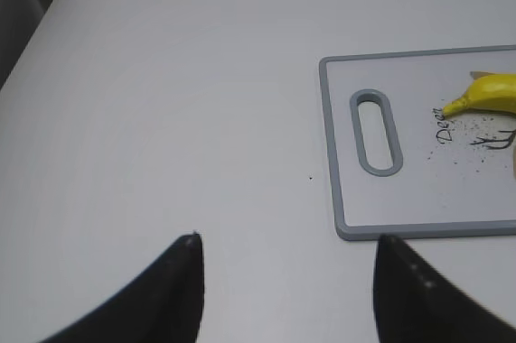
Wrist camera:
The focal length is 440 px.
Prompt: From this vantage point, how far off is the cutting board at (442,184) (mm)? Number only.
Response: 390

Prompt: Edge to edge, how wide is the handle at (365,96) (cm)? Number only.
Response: 3.9

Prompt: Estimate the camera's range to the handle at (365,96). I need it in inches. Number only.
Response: 18.3

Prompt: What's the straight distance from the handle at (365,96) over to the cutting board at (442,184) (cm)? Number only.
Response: 12.7

